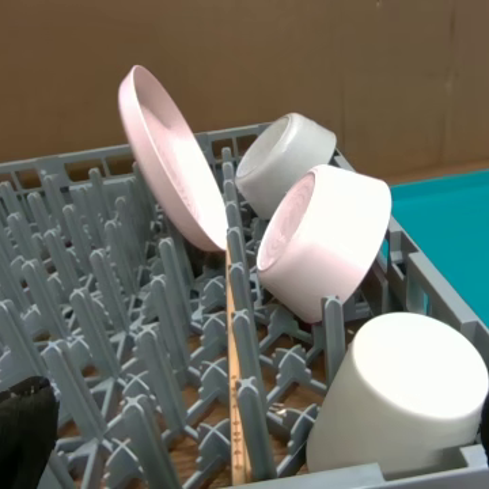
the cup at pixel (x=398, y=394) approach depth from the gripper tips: 5.3cm.
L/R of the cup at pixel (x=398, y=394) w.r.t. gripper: Right.
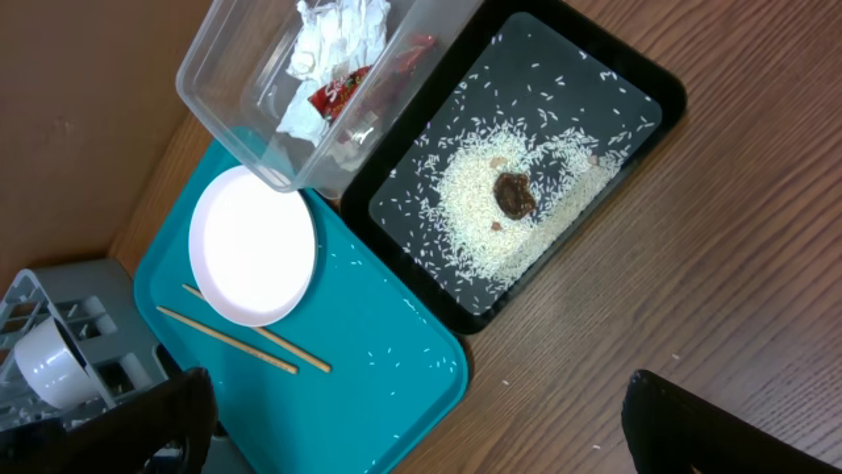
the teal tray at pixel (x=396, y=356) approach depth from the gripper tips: 28.4cm.
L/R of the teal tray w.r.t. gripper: Left.
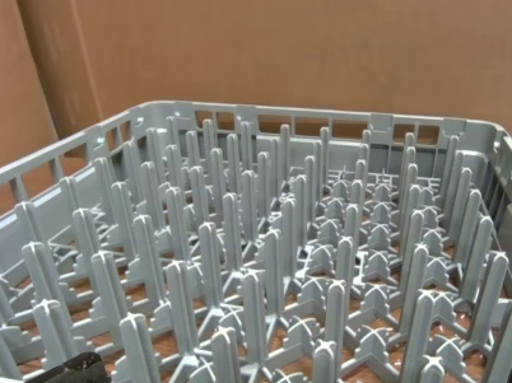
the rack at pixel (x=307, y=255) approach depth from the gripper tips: 29.2cm.
